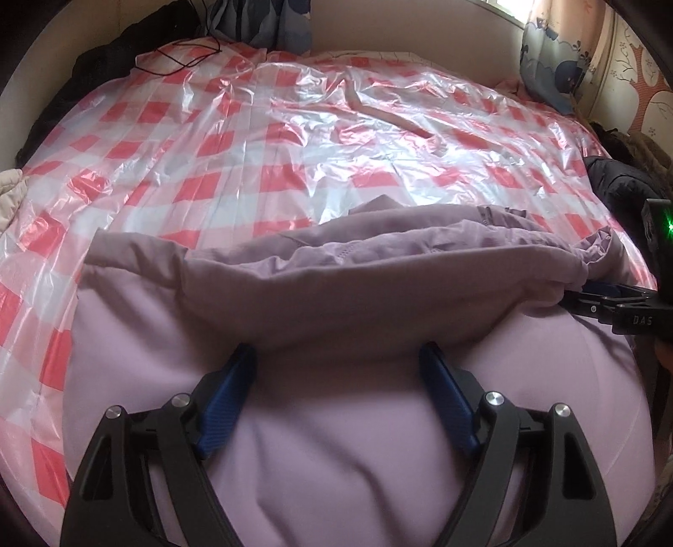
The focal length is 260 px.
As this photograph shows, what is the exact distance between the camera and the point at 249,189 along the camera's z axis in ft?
0.901

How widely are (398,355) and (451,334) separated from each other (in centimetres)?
2.8

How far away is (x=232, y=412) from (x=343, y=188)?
0.862 feet

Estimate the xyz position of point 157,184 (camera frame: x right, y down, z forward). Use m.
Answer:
(-0.243, -0.130, 0.269)

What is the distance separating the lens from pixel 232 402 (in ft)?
0.286

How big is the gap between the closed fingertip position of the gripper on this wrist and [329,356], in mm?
14

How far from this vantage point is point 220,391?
0.079 m

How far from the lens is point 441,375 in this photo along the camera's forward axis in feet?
0.303

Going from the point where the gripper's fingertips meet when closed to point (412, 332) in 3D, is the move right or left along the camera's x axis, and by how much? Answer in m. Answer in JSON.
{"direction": "right", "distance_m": 0.034}

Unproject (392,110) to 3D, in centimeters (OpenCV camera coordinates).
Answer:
(10.6, -33.3, 41.8)

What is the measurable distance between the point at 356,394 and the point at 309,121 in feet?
1.372

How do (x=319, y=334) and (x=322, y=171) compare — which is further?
(x=322, y=171)

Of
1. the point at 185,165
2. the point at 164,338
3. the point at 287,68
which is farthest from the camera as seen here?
the point at 287,68

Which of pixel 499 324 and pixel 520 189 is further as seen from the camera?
pixel 520 189

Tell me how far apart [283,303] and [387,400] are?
6.2 cm

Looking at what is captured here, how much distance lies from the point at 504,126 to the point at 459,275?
25.59 inches

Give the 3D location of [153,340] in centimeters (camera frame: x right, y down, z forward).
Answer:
(-9.1, 2.9, 10.2)

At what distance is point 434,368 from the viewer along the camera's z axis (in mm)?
100

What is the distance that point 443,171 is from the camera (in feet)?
1.074

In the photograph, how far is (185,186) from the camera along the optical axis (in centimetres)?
27.3

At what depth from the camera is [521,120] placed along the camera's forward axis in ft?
1.608

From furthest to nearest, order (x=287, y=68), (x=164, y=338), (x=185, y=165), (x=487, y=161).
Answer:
(x=287, y=68), (x=487, y=161), (x=185, y=165), (x=164, y=338)

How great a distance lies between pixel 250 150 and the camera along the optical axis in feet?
1.050

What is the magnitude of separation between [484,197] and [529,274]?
236mm

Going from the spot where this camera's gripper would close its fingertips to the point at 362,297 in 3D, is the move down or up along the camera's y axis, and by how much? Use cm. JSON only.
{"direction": "up", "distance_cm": 2.8}

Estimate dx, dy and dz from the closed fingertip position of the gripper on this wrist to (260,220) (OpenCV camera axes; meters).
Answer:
(-0.077, -0.095, 0.114)

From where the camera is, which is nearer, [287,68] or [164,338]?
[164,338]
